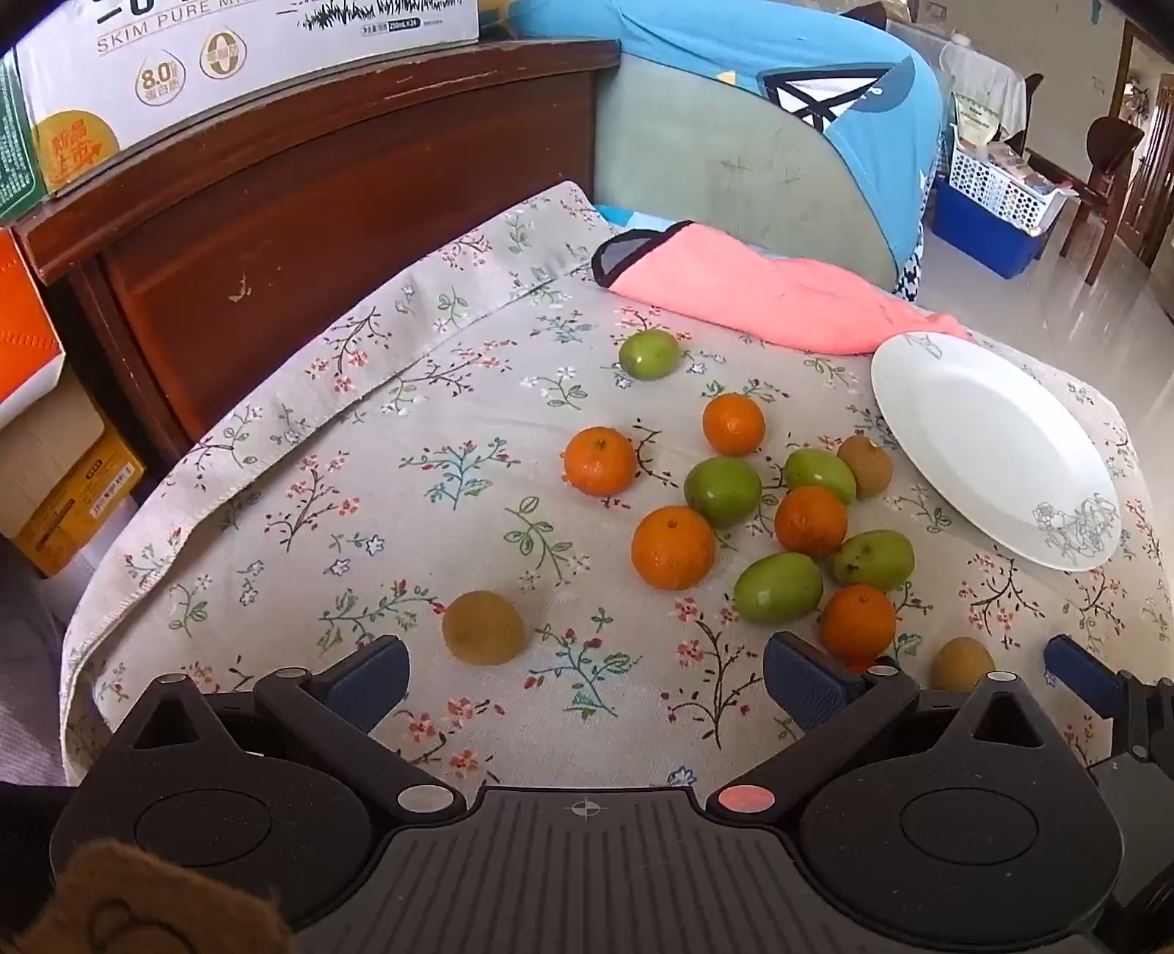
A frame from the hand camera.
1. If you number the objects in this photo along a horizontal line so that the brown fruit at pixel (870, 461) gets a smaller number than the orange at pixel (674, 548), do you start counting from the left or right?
right
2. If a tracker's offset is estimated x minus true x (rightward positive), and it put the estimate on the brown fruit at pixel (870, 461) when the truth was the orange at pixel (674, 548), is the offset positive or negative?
positive
